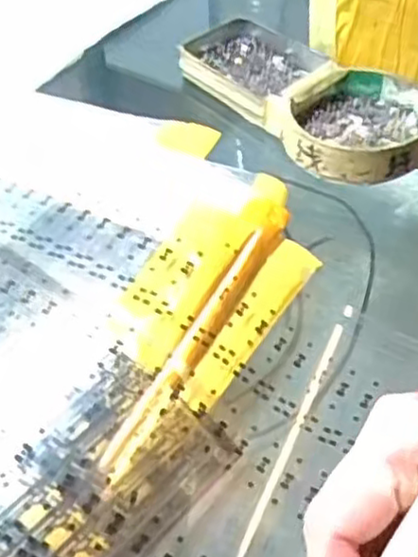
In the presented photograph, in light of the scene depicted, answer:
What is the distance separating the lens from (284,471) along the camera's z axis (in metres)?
0.266

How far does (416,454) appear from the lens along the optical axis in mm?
201

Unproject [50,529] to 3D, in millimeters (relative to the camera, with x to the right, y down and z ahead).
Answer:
(-53, 83, 226)

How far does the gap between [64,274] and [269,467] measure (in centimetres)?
11.5

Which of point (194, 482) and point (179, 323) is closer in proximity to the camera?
point (194, 482)

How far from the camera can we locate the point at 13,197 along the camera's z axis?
330mm

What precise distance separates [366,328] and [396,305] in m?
0.031

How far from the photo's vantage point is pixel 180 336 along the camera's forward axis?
10.94 inches

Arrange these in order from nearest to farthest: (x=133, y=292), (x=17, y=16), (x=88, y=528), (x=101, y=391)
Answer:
(x=88, y=528) < (x=101, y=391) < (x=133, y=292) < (x=17, y=16)

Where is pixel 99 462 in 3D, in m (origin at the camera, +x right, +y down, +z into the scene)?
(-0.039, 0.065, 0.244)

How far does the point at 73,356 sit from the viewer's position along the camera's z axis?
0.871ft

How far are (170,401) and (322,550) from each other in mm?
85

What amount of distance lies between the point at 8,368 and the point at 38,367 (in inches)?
0.44

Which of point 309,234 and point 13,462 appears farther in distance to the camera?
point 309,234

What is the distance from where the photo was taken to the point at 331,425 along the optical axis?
28.0cm

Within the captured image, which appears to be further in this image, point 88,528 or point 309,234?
point 309,234

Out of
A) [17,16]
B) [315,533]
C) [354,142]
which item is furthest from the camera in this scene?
[17,16]

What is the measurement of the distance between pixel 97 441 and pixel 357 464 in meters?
0.093

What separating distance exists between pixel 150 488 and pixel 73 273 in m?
0.097

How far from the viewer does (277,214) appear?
1.081 ft

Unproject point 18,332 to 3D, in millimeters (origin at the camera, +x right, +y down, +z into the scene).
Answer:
(-74, 21, 272)

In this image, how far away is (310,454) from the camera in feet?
0.886

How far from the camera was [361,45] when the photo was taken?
0.420m
